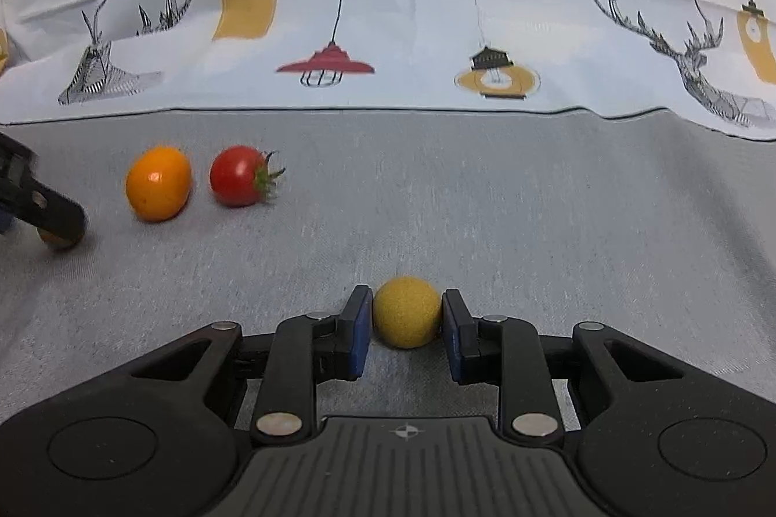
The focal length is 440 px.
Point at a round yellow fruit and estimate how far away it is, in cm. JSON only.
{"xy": [407, 304], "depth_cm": 13.4}
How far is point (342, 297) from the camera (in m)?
0.168
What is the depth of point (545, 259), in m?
0.185
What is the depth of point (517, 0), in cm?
40.4
